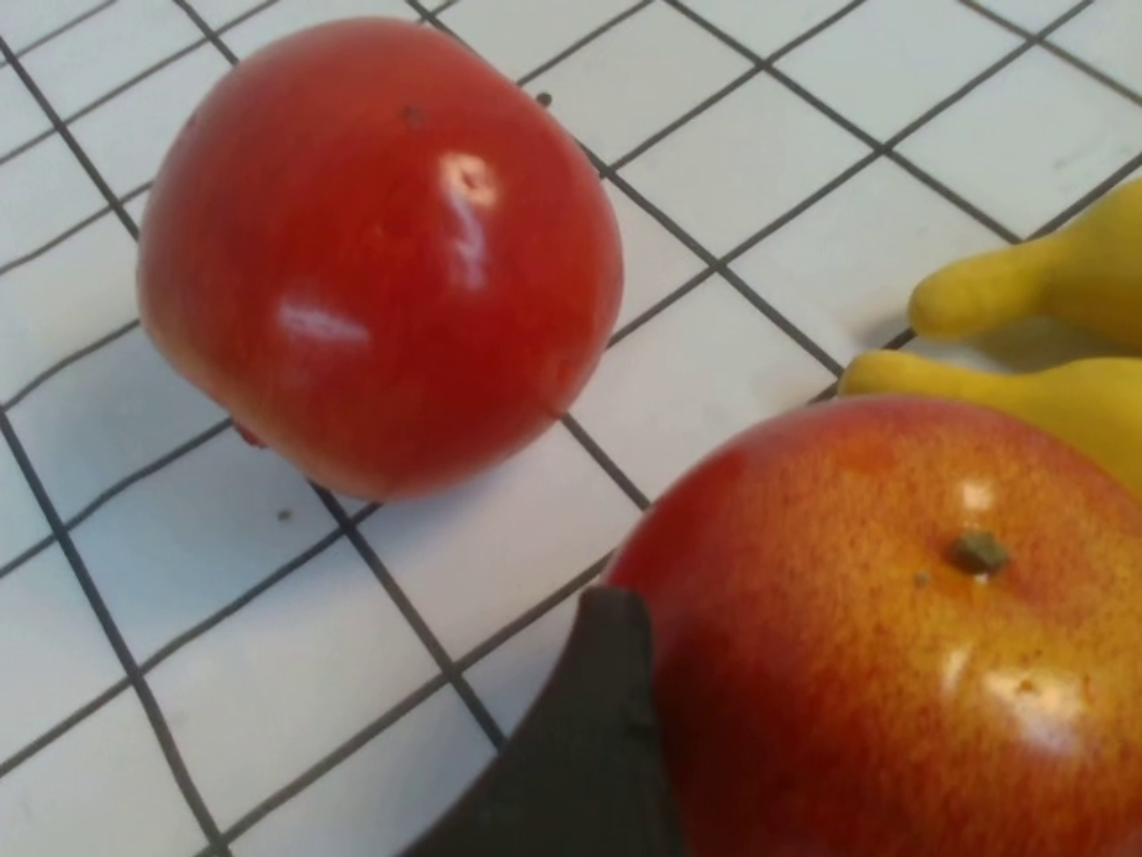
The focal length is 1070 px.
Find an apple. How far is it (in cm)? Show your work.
Position in the image: (382, 249)
Opposite edges: (190, 119), (570, 400)
Size in the image = √((570 − 190)² + (400 − 119)²) = 473 px
Real size ≈ 7.7 cm
Distance = focal length × real size / size in the image = 1070 × 7.7 / 473 = 17.4 cm
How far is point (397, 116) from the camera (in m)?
0.161
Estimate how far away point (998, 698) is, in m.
0.093
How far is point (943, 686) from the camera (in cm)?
9.4
